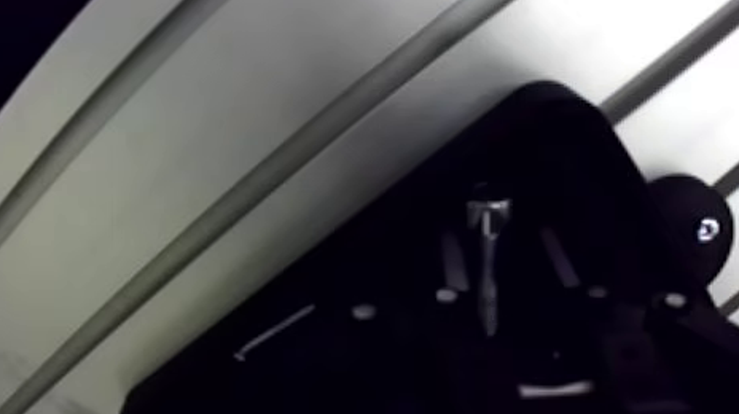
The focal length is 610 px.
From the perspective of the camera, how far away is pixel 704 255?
17.9 centimetres

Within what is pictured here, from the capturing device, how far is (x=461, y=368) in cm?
10.5

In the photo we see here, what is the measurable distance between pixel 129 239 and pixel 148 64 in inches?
2.19

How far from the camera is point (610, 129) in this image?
0.527ft

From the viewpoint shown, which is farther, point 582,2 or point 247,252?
point 247,252

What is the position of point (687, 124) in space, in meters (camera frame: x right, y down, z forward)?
(0.100, -0.026, 0.174)

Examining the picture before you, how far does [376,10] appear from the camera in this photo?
0.519 feet

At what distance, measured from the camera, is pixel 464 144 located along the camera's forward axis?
168 mm

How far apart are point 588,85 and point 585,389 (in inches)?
3.77

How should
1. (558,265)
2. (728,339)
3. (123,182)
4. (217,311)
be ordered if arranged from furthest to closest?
(217,311) > (123,182) > (558,265) > (728,339)

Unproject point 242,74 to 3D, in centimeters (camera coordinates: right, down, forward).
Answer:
(-3.5, -3.7, 16.4)

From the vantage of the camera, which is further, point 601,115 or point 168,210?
point 168,210

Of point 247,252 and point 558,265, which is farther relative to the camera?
point 247,252

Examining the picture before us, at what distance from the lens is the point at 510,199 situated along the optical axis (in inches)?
6.50

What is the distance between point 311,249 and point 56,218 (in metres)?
0.085

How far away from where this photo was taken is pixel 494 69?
0.166 meters

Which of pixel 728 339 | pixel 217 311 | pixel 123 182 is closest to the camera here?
pixel 728 339

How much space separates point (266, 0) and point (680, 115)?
12.9cm

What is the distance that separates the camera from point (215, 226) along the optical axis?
0.190m

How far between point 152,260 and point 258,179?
4.9cm

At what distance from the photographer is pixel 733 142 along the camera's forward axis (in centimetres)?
17.6

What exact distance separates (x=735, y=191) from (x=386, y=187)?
121 millimetres

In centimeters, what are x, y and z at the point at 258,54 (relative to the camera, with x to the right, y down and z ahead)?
(-3.0, -4.2, 16.3)
